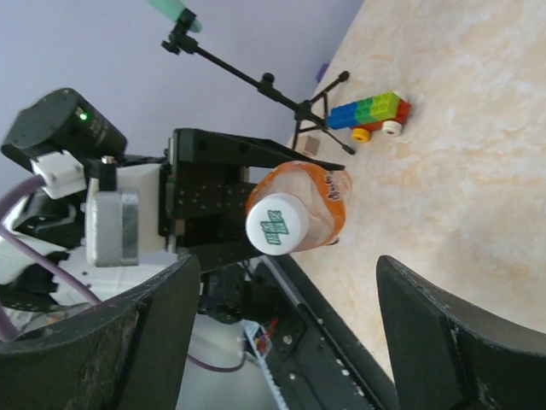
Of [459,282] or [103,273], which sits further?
[103,273]

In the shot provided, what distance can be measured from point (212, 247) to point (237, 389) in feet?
1.573

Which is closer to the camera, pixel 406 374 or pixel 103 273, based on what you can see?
pixel 406 374

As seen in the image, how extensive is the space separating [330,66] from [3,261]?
2.118 feet

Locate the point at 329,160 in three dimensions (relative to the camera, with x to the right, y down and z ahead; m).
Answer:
(0.102, -0.080, 0.657)

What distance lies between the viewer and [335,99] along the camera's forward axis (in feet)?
2.312

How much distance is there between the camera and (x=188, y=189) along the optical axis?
0.255 meters

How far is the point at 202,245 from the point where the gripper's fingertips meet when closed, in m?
0.122

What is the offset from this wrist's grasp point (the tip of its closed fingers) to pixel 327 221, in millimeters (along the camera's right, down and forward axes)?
(27, -11, 76)

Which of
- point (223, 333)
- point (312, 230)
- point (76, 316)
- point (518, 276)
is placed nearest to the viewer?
point (76, 316)

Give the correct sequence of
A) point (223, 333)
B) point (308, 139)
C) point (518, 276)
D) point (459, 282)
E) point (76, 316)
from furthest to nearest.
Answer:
point (223, 333) > point (308, 139) > point (459, 282) > point (518, 276) > point (76, 316)

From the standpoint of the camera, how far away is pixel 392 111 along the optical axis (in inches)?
19.96

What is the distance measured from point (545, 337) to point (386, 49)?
25.43 inches

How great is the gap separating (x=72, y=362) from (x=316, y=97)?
657 mm

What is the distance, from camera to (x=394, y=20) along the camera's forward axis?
0.635 m

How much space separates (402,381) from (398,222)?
1.286ft

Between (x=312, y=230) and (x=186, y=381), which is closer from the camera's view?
(x=312, y=230)

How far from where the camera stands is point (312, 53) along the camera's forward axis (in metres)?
0.816

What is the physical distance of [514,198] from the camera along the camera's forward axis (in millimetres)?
360

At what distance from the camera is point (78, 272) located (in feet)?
1.708

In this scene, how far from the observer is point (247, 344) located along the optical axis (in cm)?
66.9

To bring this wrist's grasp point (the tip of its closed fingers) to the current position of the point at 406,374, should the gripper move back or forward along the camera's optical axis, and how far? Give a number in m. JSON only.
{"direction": "back", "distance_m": 0.044}

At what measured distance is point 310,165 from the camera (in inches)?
9.40

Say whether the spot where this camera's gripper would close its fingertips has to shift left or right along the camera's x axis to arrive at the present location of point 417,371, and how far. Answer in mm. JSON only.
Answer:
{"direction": "right", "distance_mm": 32}

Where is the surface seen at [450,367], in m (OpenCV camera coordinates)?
(0.038, 0.035, 0.075)

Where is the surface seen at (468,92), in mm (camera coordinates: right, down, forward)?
(250, -143, 453)
